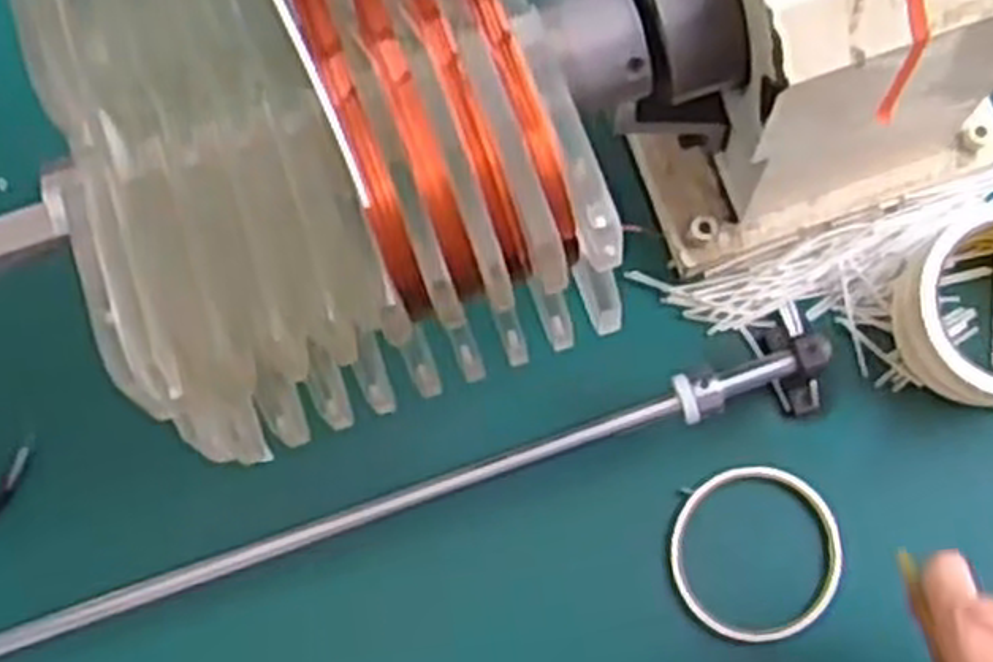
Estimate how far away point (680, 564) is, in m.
0.584
